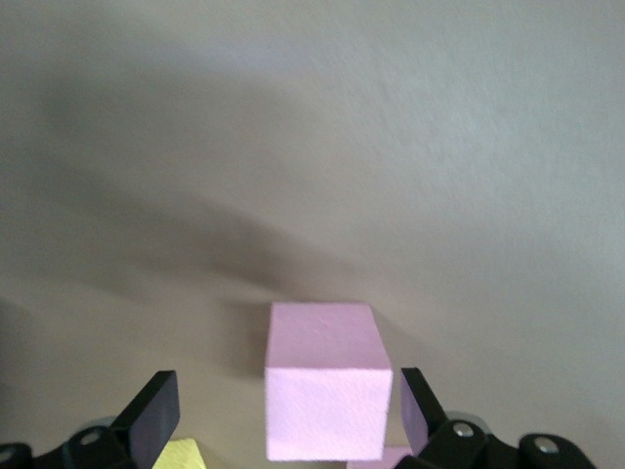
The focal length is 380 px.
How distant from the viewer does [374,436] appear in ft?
0.625

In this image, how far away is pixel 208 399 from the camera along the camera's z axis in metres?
0.255

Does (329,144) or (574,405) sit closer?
(329,144)

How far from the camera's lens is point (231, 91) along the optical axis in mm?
190

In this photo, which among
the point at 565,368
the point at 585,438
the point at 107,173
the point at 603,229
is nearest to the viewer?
the point at 107,173

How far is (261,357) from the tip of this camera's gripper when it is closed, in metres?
0.087

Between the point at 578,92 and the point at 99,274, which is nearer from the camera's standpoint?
the point at 578,92

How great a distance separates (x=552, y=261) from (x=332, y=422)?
163 mm

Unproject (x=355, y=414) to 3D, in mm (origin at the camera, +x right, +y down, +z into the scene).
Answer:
(20, 88, 186)

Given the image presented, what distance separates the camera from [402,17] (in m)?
0.181

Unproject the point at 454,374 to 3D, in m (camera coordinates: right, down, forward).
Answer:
(0.095, 0.095, 0.256)

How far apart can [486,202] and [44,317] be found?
27.3 centimetres

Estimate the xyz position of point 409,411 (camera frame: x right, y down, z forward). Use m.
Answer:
(0.034, 0.063, 0.135)

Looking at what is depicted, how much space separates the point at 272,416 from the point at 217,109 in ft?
0.510

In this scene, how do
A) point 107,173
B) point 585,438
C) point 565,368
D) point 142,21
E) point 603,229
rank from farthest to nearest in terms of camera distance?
point 585,438 > point 565,368 > point 603,229 > point 107,173 > point 142,21

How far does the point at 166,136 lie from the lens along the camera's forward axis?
7.71 inches

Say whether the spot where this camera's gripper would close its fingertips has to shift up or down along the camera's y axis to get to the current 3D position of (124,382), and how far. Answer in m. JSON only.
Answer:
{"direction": "down", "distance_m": 0.037}

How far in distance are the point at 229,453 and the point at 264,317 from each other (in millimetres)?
119

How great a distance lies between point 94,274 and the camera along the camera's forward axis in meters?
0.221

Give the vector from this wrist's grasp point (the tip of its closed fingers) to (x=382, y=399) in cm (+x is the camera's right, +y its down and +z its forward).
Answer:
(4.4, 2.0, 1.9)

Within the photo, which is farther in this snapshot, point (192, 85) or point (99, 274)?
point (99, 274)

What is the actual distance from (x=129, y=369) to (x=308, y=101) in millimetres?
202

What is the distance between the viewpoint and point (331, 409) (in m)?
0.184

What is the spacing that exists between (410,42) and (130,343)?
0.238m

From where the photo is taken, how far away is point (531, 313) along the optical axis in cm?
24.2

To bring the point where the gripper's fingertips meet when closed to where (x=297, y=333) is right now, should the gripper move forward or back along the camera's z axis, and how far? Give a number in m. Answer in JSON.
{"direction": "forward", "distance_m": 0.036}

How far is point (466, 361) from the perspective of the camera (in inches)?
9.96
